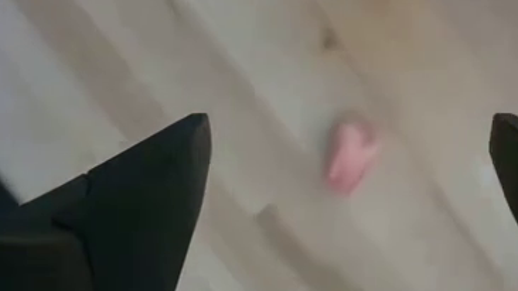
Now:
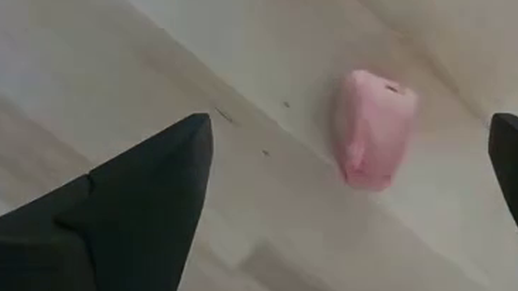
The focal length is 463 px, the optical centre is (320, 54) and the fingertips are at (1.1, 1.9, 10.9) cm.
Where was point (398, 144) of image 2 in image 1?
[361, 171]
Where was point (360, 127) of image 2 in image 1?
[340, 155]
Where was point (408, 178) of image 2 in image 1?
[365, 192]
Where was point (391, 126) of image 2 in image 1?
[359, 158]
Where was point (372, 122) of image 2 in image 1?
[349, 153]
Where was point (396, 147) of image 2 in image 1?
[360, 172]
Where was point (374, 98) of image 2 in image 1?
[352, 140]
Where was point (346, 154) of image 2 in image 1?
[329, 169]
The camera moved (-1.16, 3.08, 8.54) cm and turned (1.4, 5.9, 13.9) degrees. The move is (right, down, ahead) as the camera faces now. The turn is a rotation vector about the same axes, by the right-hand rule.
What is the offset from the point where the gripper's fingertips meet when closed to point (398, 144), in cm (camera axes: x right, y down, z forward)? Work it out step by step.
Same point in image 1: (361, 171)
Lens distortion: small
With the camera's turn undone = (361, 171) rotated by (-1.4, -5.9, -13.9) degrees = (342, 175)
Parallax in x = 342 - 398 = -56 px
Pixels from centre = 342 - 320 = 22 px
Depth = (focal length * move right - pixels from centre * move ahead) / parallax = (463 * (-1.16) - 22 * 8.54) / (-56) = (-537.08 - 187.88) / (-56) = -724.96 / (-56) = 12.9 cm
Right of the camera = (x - centre x) * depth / focal length = (398 - 320) * 12.9 / 463 = 2.2 cm
Down from the camera = (y - centre y) * depth / focal length = (144 - 54) * 12.9 / 463 = 2.5 cm
Offset = (right, down, depth) - fingertips = (2.2, 2.5, 12.9) - (1.1, 1.9, 10.9) = (1.1, 0.6, 2.0) cm
Between the fingers? no
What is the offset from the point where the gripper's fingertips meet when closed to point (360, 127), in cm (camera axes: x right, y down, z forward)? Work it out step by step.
Same point in image 1: (340, 155)
Lens distortion: small
With the camera's turn undone = (340, 155) rotated by (-1.4, -5.9, -13.9) degrees = (318, 165)
Parallax in x = 318 - 360 = -42 px
Pixels from centre = 318 - 320 = -2 px
Depth = (focal length * move right - pixels from centre * move ahead) / parallax = (463 * (-1.16) - (-2) * 8.54) / (-42) = (-537.08 - (-17.08)) / (-42) = -520 / (-42) = 12.4 cm
Right of the camera = (x - centre x) * depth / focal length = (360 - 320) * 12.4 / 463 = 1.1 cm
Down from the camera = (y - centre y) * depth / focal length = (127 - 54) * 12.4 / 463 = 2.0 cm
Offset = (right, down, depth) - fingertips = (1.1, 2.0, 12.4) - (1.1, 1.9, 10.9) = (0.0, 0.1, 1.5) cm
Between the fingers? maybe
